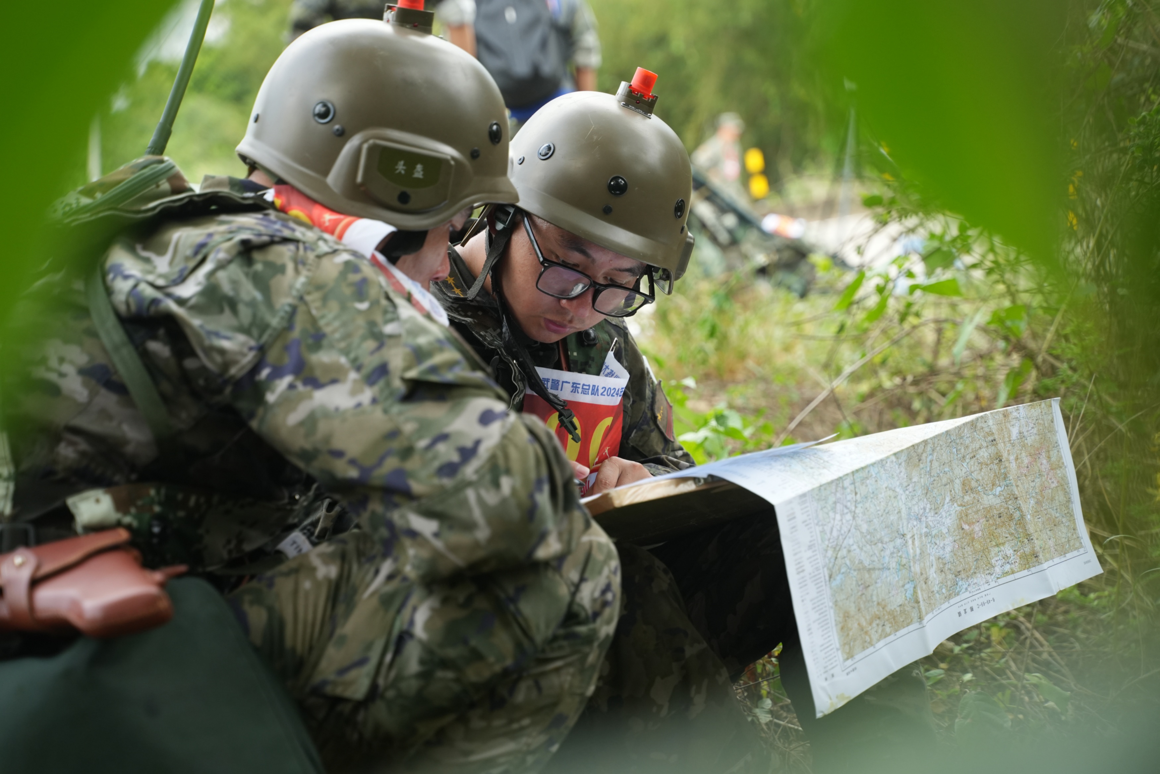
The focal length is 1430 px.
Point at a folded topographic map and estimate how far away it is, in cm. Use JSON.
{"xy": [919, 534], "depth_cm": 149.8}
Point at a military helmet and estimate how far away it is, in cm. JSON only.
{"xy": [382, 121], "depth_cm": 142.2}
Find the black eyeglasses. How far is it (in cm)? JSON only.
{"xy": [581, 282], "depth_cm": 171.0}
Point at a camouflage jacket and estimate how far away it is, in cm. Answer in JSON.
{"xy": [282, 396], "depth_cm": 118.7}
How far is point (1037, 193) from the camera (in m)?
0.697
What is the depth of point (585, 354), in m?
1.824
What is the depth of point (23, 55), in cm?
65.5
